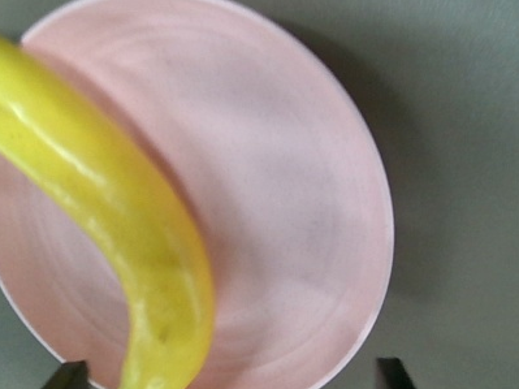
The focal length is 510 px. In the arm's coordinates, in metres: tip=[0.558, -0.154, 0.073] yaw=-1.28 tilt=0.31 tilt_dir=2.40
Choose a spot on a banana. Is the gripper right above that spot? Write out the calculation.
Banana: at (21, 107)
Going straight down, the gripper lands at: (283, 273)
Error right in the picture ≈ -0.093 m
Error up in the picture ≈ 0.080 m
Picture right, in the arm's axes = (cos(yaw), sin(yaw)) = (cos(-1.28), sin(-1.28)) = (0.287, -0.958)
Picture up, in the arm's axes = (-sin(yaw), cos(yaw)) = (0.958, 0.287)
Move = error right * picture right + error up * picture up = -0.093 * (0.287, -0.958) + 0.080 * (0.958, 0.287) = (0.050, 0.112) m
Target = tip + move = (0.558, -0.154) + (0.050, 0.112) = (0.608, -0.042) m
Length of the move = sqrt(0.050^2 + 0.112^2) = 0.123 m
Lined up (within 0.02 m)? 0.123 >= 0.02, so no
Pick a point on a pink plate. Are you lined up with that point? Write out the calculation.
Pink plate: at (258, 135)
Going straight down, the gripper lands at: (283, 273)
Error right in the picture ≈ -0.011 m
Error up in the picture ≈ 0.064 m
Picture right, in the arm's axes = (cos(yaw), sin(yaw)) = (cos(-1.28), sin(-1.28)) = (0.287, -0.958)
Picture up, in the arm's axes = (-sin(yaw), cos(yaw)) = (0.958, 0.287)
Move = error right * picture right + error up * picture up = -0.011 * (0.287, -0.958) + 0.064 * (0.958, 0.287) = (0.058, 0.029) m
Target = tip + move = (0.558, -0.154) + (0.058, 0.029) = (0.616, -0.125) m
Length of the move = sqrt(0.058^2 + 0.029^2) = 0.065 m
Lined up (within 0.02 m)? 0.065 >= 0.02, so no
